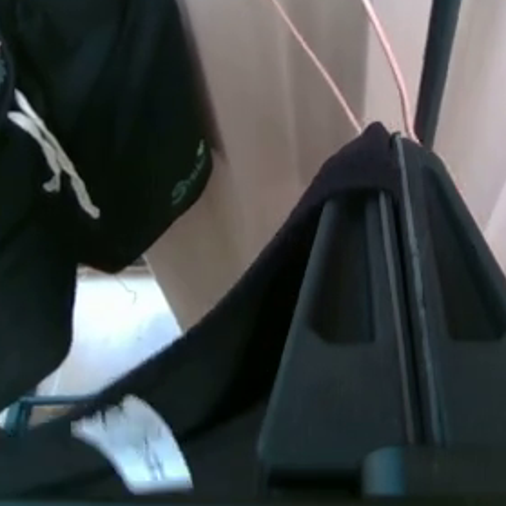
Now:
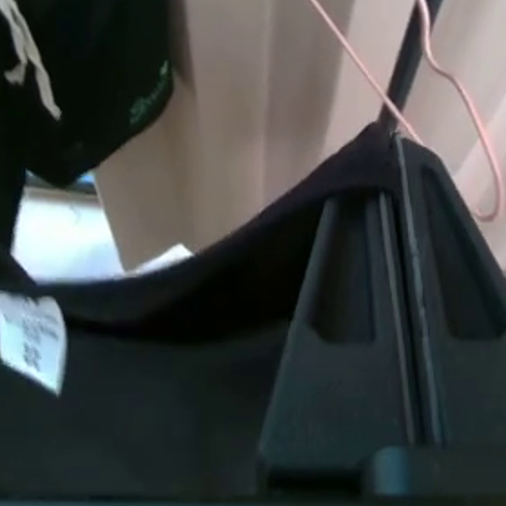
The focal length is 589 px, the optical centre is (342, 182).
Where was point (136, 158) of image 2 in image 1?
[181, 233]
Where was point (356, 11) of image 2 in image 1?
[371, 63]
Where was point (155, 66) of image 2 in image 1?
[190, 149]
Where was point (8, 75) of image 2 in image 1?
[45, 186]
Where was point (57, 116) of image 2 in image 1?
[95, 215]
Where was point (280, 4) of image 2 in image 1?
[296, 66]
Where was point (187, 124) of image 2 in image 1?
[224, 194]
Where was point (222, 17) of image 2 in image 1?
[242, 89]
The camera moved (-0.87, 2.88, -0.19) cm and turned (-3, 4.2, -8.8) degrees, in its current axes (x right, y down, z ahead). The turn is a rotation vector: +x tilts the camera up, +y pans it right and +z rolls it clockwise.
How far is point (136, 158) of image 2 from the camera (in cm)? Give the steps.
Same point in image 1: (181, 233)
Lens distortion: small
Corrected for the turn = (181, 233) rotated by (3, -4.2, 8.8) degrees = (130, 174)
Parallax in y = 174 - 158 = 16 px
Pixels from centre = 174 - 182 = -8 px
Depth = (focal length × move down - pixels from centre × move ahead) / parallax = (589 × 2.88 - (-8) × (-0.19)) / 16 = (1696.32 - 1.52) / 16 = 1694.8 / 16 = 105.9 cm
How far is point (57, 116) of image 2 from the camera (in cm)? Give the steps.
Same point in image 1: (95, 215)
Lens distortion: small
Corrected for the turn = (95, 215) rotated by (3, -4.2, 8.8) degrees = (43, 142)
Parallax in y = 142 - 116 = 26 px
Pixels from centre = 142 - 182 = -40 px
Depth = (focal length × move down - pixels from centre × move ahead) / parallax = (589 × 2.88 - (-40) × (-0.19)) / 26 = (1696.32 - 7.6) / 26 = 1688.72 / 26 = 65.0 cm
